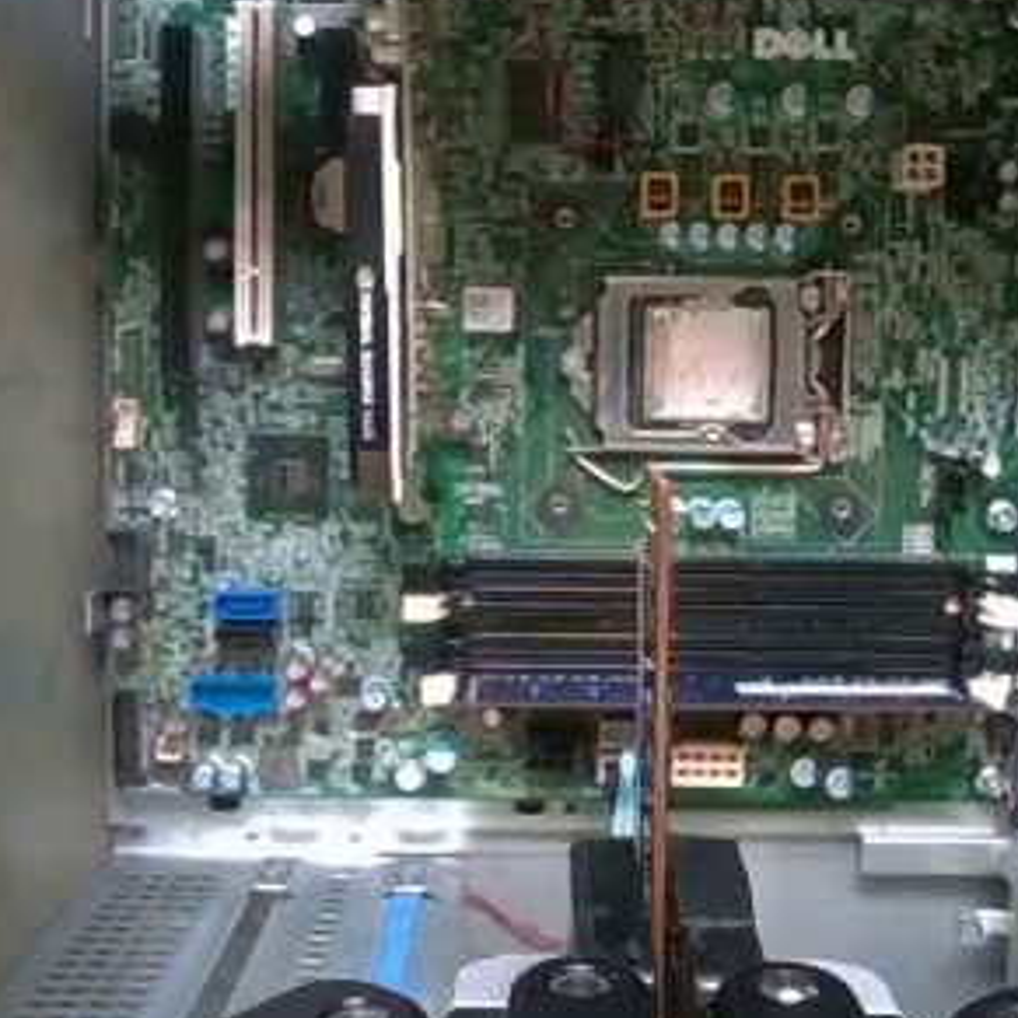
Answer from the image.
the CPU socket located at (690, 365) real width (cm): 4.8
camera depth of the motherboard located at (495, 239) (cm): 36.7
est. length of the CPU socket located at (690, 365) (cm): 7.4
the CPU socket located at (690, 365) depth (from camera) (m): 0.364
